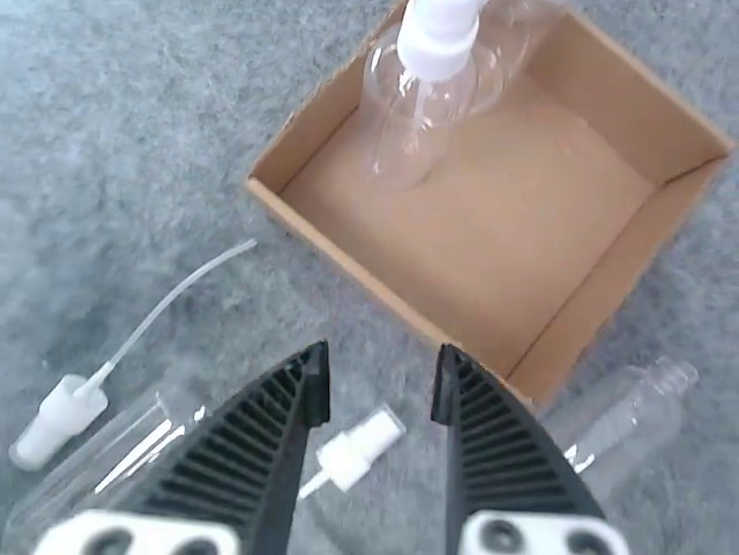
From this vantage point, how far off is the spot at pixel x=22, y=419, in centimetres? Around 25.0 centimetres.
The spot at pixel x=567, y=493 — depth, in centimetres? Around 8.6 centimetres.
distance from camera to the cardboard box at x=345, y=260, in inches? Around 9.0 inches.
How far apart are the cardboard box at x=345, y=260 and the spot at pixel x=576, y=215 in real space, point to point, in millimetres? Around 142 millimetres.
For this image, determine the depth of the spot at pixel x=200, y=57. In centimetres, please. Around 29.3 centimetres.
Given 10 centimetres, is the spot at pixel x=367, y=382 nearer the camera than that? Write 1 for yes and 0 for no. 0
